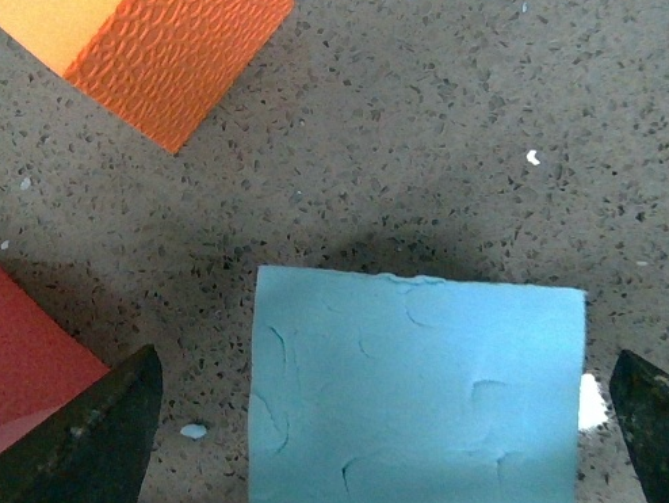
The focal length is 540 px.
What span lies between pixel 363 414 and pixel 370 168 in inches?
3.32

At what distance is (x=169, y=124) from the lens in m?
0.150

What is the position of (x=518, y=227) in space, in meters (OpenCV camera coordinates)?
(0.053, -0.007, 0.156)

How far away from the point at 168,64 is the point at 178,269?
5.9 centimetres

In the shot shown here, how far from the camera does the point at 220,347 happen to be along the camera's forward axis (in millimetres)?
158

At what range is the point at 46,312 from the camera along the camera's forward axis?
0.161 metres

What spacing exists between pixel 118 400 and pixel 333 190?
9.5 centimetres

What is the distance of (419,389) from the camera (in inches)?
3.76

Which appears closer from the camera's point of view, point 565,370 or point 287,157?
point 565,370

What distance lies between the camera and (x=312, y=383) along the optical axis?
97mm

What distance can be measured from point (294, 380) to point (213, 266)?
0.236 feet

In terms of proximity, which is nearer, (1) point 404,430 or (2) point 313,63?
(1) point 404,430

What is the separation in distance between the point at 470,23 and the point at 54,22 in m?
0.114

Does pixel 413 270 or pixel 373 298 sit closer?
pixel 373 298

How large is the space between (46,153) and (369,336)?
127mm

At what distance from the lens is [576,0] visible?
0.534 ft

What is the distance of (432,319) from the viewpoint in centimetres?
9.7

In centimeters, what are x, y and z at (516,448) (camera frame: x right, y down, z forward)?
(3.2, 3.4, 9.3)

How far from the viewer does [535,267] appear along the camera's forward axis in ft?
0.508

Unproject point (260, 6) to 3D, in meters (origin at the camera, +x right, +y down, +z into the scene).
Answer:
(-0.020, -0.067, 0.149)

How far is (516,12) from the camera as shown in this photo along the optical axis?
0.536 feet
